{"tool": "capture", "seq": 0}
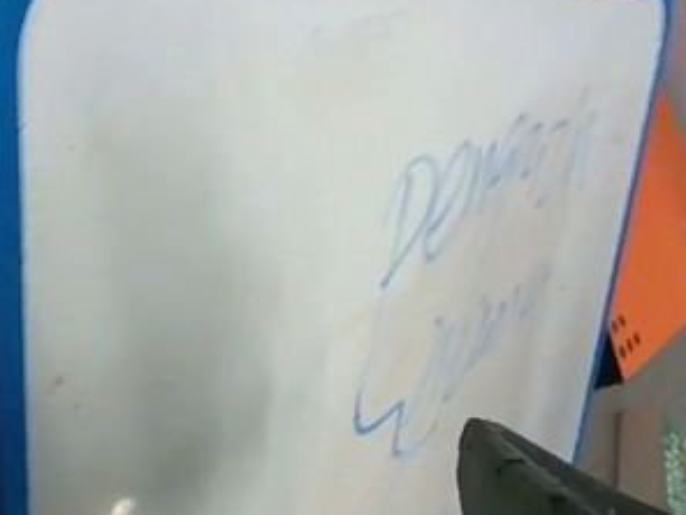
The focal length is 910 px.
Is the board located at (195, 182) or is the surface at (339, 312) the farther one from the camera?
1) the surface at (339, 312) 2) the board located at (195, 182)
1)
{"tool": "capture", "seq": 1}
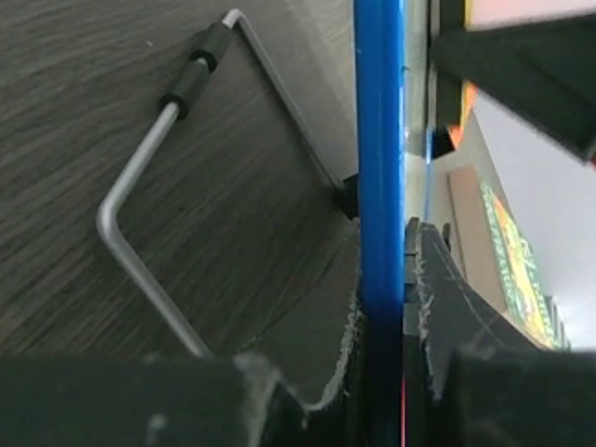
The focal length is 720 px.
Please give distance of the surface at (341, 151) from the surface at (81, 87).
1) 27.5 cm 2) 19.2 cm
2)
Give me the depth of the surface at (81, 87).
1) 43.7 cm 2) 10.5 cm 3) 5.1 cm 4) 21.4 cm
4)
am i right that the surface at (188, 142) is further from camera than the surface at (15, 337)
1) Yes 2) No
1)
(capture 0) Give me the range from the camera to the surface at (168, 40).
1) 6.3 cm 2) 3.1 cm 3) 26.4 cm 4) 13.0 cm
4)
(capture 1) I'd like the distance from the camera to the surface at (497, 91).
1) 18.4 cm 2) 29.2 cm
2)
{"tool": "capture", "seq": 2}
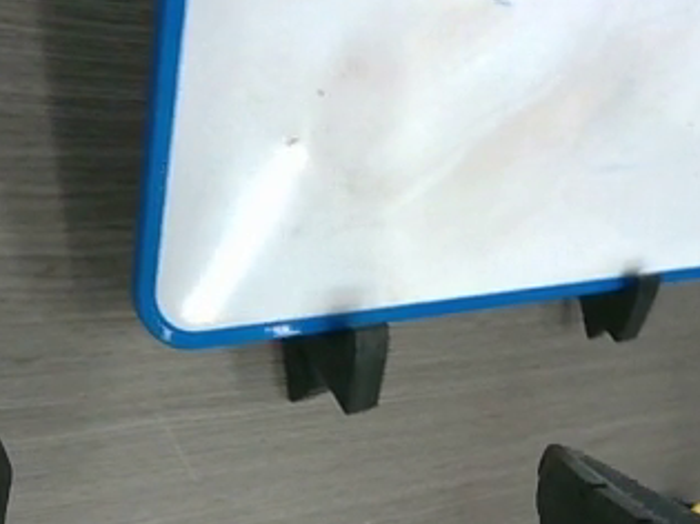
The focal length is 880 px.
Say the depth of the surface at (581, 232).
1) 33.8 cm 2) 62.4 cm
1)
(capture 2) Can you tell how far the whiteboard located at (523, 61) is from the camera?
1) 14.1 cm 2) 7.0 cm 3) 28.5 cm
3)
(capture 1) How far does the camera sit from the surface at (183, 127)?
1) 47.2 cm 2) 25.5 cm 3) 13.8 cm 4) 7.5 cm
2)
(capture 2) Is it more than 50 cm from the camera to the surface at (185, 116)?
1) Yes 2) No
2)
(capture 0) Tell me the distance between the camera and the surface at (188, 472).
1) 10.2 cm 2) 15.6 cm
2)
